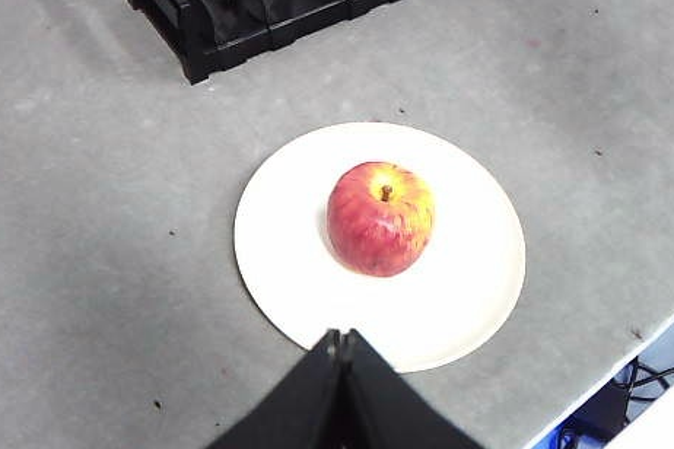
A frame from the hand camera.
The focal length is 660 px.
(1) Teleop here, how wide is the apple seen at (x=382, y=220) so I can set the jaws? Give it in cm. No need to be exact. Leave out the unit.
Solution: 7
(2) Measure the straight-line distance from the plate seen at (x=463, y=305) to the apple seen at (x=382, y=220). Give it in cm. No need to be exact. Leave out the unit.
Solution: 8
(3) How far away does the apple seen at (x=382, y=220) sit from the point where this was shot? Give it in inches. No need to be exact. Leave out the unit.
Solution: 17
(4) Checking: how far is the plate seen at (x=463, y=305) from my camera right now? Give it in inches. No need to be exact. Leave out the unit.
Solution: 18
